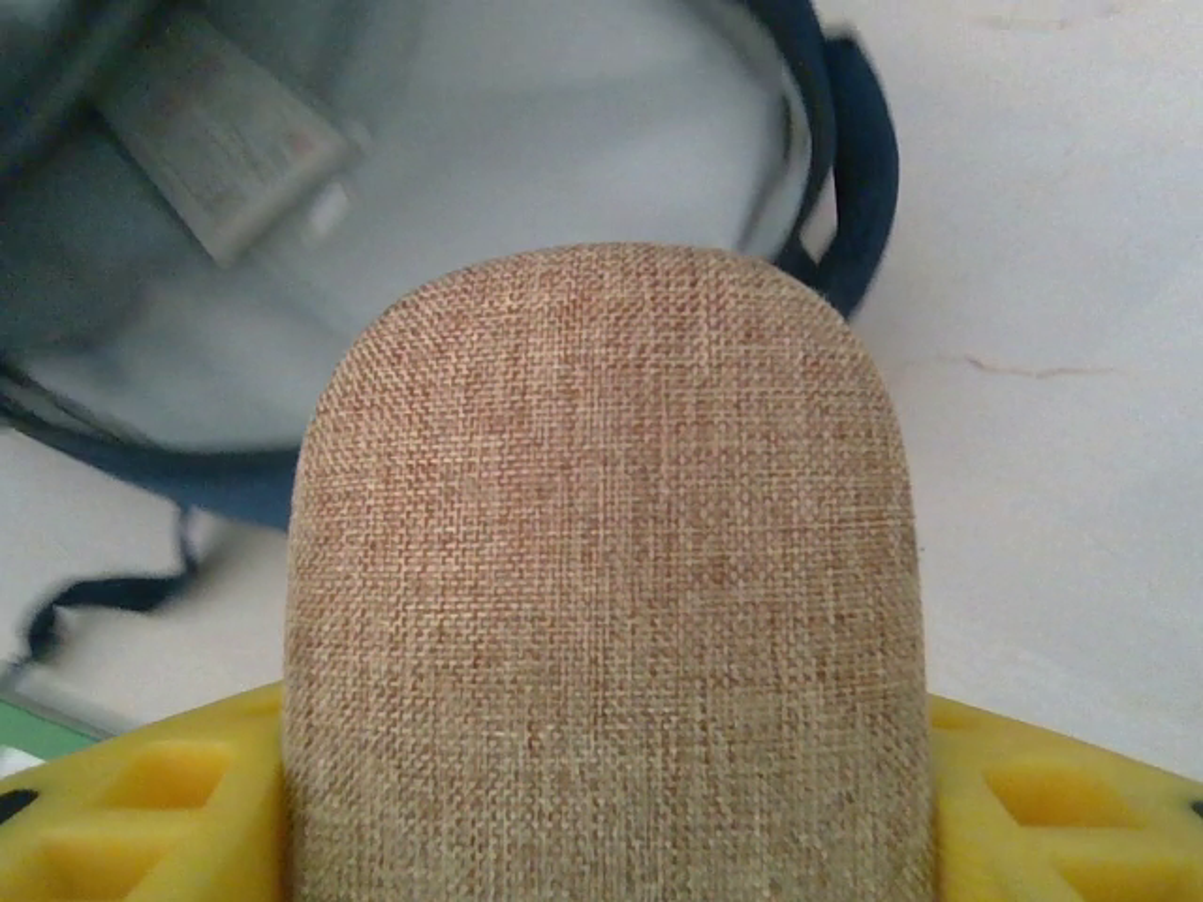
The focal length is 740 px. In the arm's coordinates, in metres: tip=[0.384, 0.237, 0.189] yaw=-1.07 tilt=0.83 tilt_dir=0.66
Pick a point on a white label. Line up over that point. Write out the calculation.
White label: pixel (228, 141)
Going straight down, the gripper lands at: (608, 715)
Offset right in the picture ≈ -0.176 m
Offset up in the picture ≈ 0.218 m
Picture right, in the arm's axes = (cos(yaw), sin(yaw)) = (cos(-1.07), sin(-1.07)) = (0.480, -0.877)
Picture up, in the arm's axes = (-sin(yaw), cos(yaw)) = (0.877, 0.480)
Move = offset right × picture right + offset up × picture up = -0.176 × (0.480, -0.877) + 0.218 × (0.877, 0.480) = (0.107, 0.259) m
New position = tip + move = (0.384, 0.237) + (0.107, 0.259) = (0.491, 0.496) m
Distance to move = √(0.107² + 0.259²) = 0.280 m
Lined up already (within 0.02 m)? 0.280 ≥ 0.02, so no
